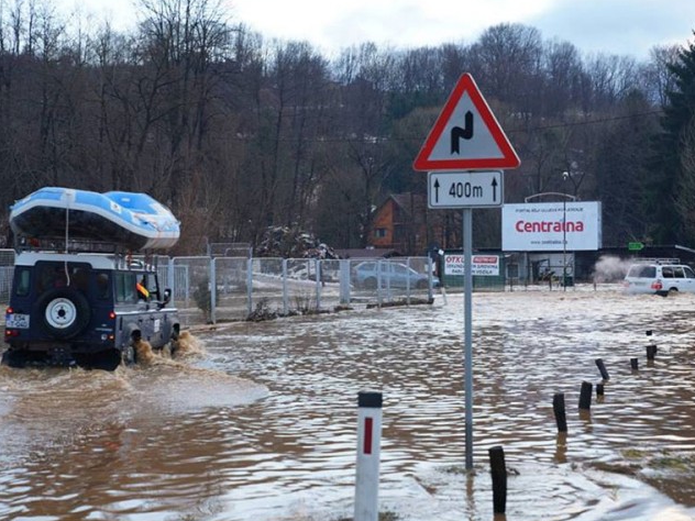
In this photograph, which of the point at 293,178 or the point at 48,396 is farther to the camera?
the point at 293,178

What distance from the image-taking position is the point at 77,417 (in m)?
12.4

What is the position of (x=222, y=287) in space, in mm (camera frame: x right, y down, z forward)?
(-3656, 789, 30435)

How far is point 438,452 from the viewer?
9.92m

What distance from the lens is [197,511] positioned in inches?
303

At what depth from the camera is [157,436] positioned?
1099 cm

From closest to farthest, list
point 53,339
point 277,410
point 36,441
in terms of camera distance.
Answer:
point 36,441 < point 277,410 < point 53,339

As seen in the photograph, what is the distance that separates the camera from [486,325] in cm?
2893

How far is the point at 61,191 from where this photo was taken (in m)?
15.6

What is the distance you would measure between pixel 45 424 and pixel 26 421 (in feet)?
1.26

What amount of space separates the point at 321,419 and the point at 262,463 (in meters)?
2.66

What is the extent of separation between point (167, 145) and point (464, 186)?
50183mm

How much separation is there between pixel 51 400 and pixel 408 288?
29.5 meters

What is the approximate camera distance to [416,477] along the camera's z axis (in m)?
8.75

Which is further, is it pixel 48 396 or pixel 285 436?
pixel 48 396

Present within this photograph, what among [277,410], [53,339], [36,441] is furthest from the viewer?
[53,339]

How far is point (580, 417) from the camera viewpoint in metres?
11.8

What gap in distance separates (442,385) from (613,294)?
3827cm

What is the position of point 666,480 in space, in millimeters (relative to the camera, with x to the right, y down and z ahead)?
(2585, 1784, 8381)

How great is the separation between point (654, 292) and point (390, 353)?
99.0 ft

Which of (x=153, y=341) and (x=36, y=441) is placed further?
(x=153, y=341)

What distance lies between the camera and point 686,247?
69582 millimetres

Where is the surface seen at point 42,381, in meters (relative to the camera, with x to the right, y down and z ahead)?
(-4.38, 1.74, 14.93)
